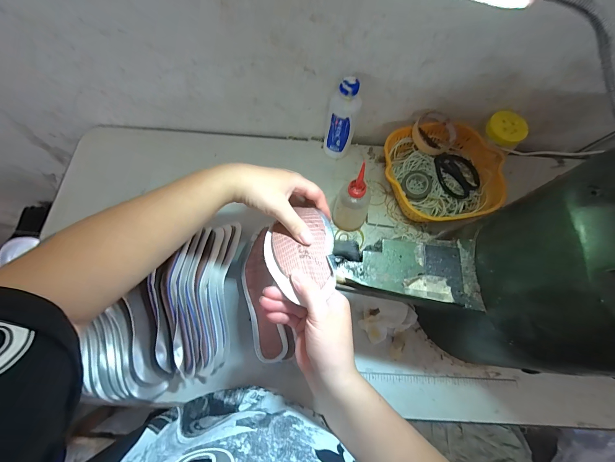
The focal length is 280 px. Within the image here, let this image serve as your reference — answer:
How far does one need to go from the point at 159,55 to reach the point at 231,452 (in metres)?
0.54

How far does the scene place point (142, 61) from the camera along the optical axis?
460mm

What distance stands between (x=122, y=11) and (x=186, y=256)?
356 millimetres

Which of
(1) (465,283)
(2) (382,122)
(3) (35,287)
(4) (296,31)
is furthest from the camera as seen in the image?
(2) (382,122)

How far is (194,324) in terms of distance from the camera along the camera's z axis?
1.438 feet

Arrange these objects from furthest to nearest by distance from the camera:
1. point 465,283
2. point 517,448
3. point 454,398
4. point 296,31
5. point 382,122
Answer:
point 517,448 > point 382,122 > point 454,398 > point 296,31 > point 465,283

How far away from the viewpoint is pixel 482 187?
1.789 ft

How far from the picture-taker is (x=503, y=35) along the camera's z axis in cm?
41.3

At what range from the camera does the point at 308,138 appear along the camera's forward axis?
617mm

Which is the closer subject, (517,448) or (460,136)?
(460,136)

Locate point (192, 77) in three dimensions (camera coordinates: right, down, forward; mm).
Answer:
(-200, -266, 484)

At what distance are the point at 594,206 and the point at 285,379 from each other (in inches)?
17.90

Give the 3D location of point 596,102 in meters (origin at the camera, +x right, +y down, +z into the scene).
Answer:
(0.504, -0.225, 0.486)

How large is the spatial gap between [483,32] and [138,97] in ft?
1.97

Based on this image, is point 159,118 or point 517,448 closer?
point 159,118

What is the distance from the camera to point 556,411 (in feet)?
1.51

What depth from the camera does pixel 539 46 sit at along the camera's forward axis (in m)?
0.42

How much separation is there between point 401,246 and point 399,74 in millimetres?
308

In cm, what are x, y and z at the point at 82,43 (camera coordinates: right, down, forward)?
(-35.1, -29.3, 43.5)

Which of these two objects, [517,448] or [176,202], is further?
[517,448]

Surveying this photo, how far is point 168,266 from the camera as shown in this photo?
0.44 meters

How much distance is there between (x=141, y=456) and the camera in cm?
23.7

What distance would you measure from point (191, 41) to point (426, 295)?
497 millimetres
